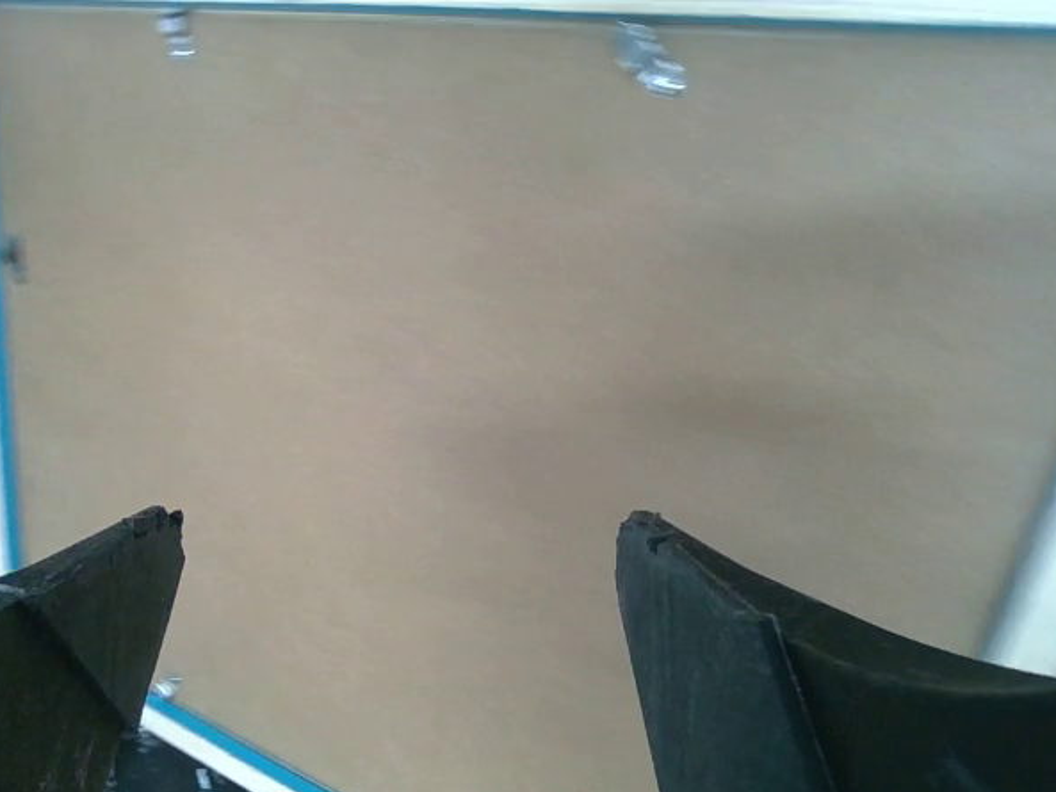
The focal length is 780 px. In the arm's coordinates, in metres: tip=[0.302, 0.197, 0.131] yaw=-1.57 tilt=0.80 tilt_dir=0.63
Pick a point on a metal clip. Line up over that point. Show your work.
Metal clip: pixel (643, 57)
Spot straight below the gripper: (593, 412)
Error right in the image: about 0.011 m
Error up in the image: about 0.103 m
Image right, in the arm's axes = (cos(yaw), sin(yaw)) = (cos(-1.57), sin(-1.57)) = (0.001, -1.000)
Image up, in the arm's axes = (-sin(yaw), cos(yaw)) = (1.000, 0.001)
Move = error right * image right + error up * image up = 0.011 * (0.001, -1.000) + 0.103 * (1.000, 0.001) = (0.103, -0.011) m
Goal = tip + move = (0.302, 0.197) + (0.103, -0.011) = (0.405, 0.186) m
Length of the move = sqrt(0.103^2 + (-0.011)^2) = 0.104 m
Lined up already (within 0.02 m)? 0.104 >= 0.02, so no
